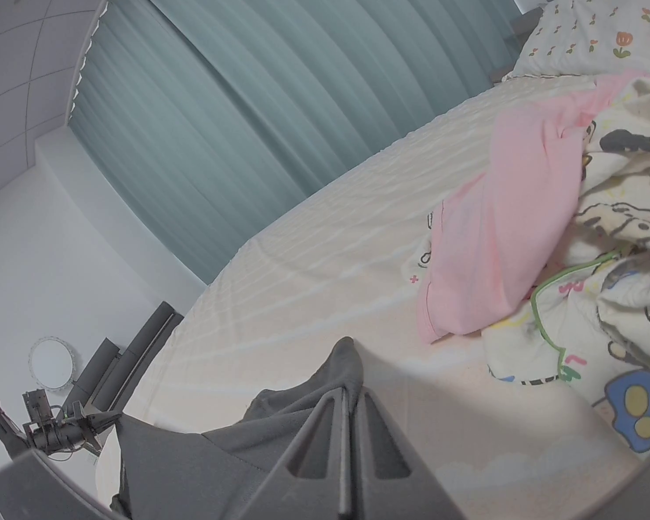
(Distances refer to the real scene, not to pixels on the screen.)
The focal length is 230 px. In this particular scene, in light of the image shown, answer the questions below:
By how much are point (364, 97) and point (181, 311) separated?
2.440m

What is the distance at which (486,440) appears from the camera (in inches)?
3.16

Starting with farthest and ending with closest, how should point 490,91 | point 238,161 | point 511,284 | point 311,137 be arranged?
point 238,161
point 311,137
point 490,91
point 511,284

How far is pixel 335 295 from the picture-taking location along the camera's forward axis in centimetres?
28.6

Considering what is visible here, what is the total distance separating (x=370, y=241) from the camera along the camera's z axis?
33.5 cm

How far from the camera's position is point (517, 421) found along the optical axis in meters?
0.076

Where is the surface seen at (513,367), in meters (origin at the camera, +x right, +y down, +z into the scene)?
(0.101, 0.057, 0.091)

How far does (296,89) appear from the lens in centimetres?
112.1

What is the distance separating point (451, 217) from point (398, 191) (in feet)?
0.883

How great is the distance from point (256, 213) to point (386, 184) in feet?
4.537

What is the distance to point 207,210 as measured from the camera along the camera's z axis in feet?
5.823

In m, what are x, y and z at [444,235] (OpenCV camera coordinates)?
(0.094, -0.020, 0.164)

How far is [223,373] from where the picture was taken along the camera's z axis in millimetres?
329

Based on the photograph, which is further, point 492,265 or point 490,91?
point 490,91

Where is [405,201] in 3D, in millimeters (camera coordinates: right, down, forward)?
(132, -97, 356)

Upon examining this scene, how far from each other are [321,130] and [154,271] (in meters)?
2.069

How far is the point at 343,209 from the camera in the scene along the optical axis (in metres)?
0.557

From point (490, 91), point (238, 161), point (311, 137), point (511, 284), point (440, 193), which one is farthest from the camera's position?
point (238, 161)

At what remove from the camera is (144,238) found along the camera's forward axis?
6.604 feet

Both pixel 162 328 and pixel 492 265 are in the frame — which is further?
pixel 162 328

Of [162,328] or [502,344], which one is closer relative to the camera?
[502,344]

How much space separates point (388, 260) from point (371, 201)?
235mm

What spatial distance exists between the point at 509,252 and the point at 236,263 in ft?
3.617
